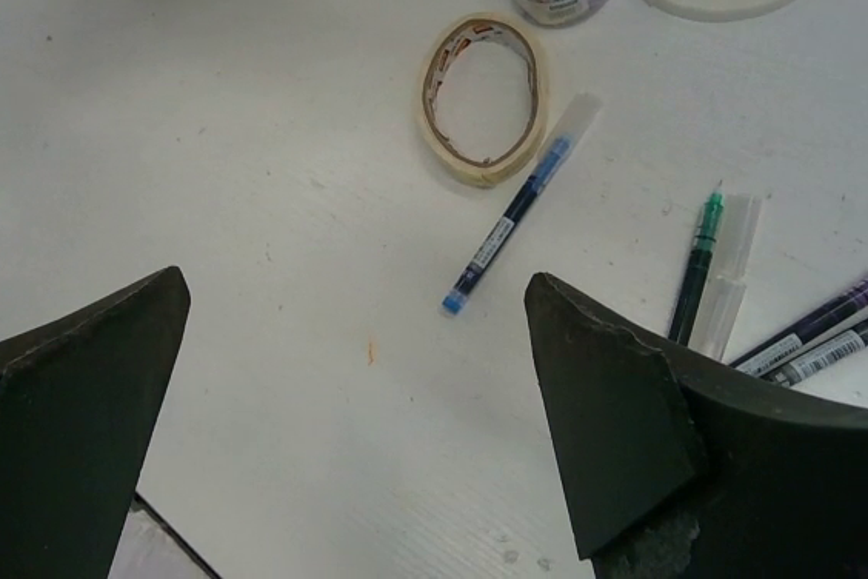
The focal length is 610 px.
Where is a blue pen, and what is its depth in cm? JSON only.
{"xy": [584, 108], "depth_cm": 33.8}
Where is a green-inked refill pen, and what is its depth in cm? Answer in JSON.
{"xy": [693, 285], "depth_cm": 28.6}
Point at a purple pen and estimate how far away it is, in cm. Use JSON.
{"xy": [836, 310], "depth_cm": 26.4}
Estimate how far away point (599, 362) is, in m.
0.103
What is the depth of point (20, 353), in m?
0.090
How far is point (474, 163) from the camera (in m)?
0.332
